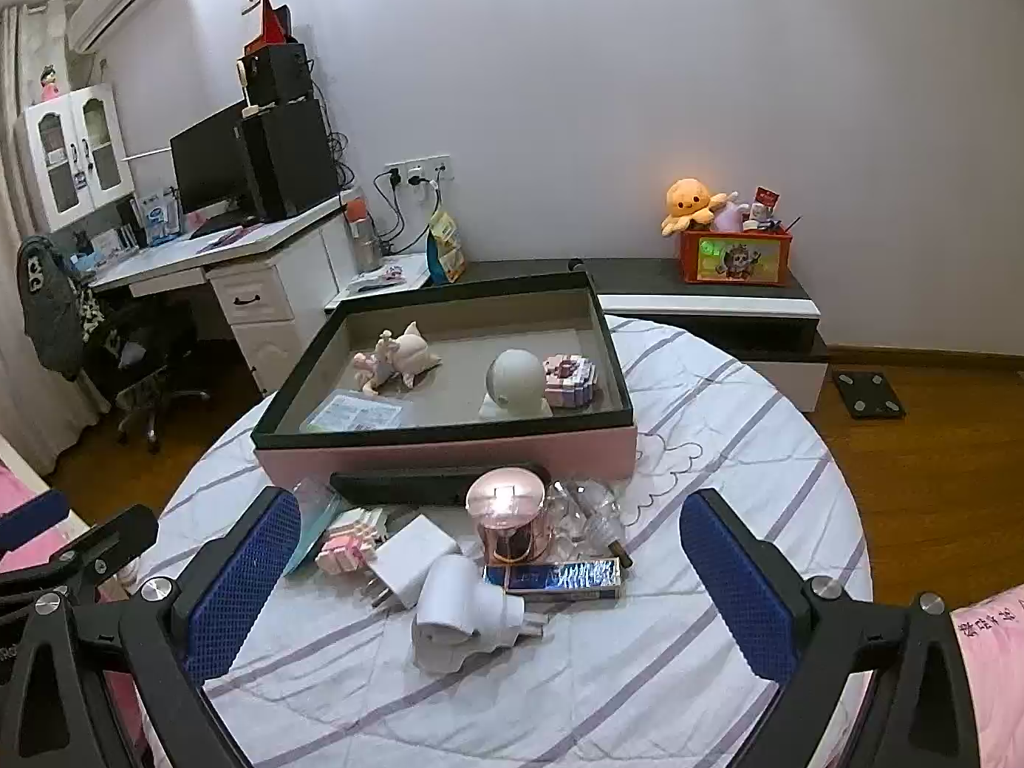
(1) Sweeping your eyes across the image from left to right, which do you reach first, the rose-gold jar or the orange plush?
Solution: The rose-gold jar.
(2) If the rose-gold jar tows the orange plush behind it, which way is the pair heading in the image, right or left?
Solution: Left.
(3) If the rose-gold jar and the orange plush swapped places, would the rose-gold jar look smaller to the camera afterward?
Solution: Yes.
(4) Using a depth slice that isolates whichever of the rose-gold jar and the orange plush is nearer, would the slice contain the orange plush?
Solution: No.
